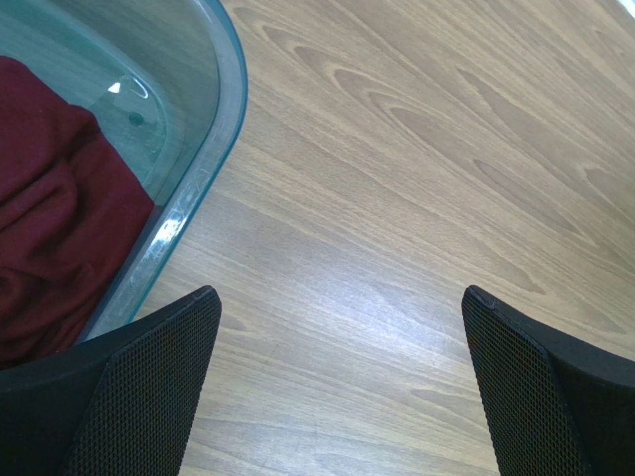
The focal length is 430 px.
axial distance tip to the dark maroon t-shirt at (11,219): 0.056 m
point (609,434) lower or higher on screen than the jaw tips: Lower
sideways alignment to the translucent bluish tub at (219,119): 0.067 m left
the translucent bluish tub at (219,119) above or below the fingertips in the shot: Above
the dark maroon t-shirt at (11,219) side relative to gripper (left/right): Left
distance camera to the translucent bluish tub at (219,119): 0.228 m
